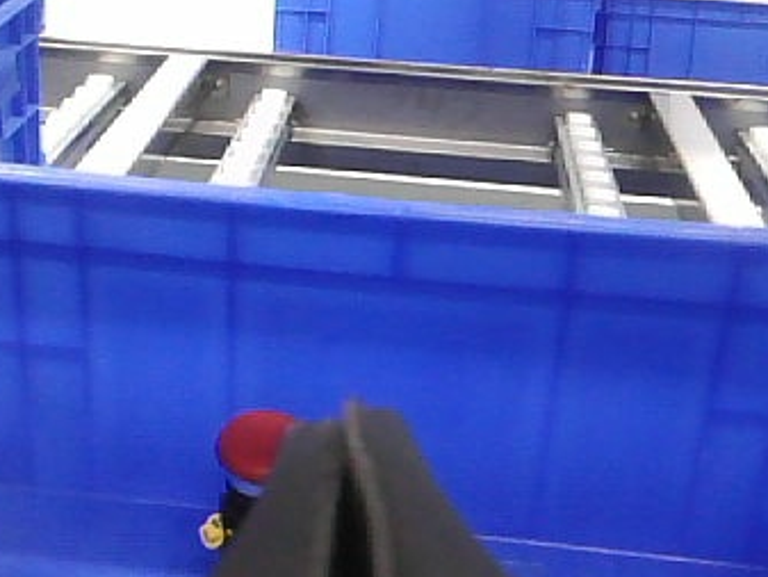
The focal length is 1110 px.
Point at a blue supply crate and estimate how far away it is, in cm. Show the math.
Pixel: (342, 3)
Endpoints: (276, 0), (594, 20)
Apparent size = sqrt((594 - 276)^2 + (20 - 0)^2) = 319 px
Actual size: about 36.3 cm
Depth = focal length * actual size / apparent size = 1110 * 36.3 / 319 = 126.3 cm
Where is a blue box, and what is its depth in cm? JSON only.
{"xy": [657, 37], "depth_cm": 147.1}
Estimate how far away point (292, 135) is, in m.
1.054
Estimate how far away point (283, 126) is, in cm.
99.4
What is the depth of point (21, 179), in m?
0.450
